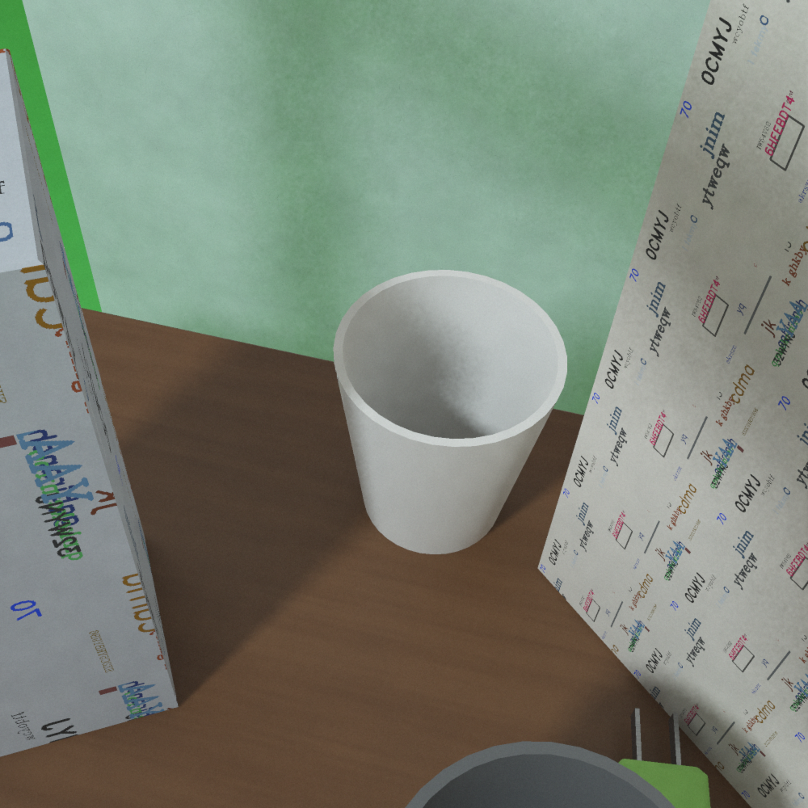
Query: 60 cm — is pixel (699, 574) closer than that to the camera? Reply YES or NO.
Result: YES
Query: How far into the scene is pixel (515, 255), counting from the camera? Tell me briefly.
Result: The distance from the camera to pixel (515, 255) is 82.9 cm.
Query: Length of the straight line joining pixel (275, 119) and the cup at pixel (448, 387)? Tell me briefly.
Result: The 3D distance between pixel (275, 119) and the cup at pixel (448, 387) comes to 45.1 cm.
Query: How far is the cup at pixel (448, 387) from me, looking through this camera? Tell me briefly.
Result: From the lens, the cup at pixel (448, 387) is about 39.7 cm away.
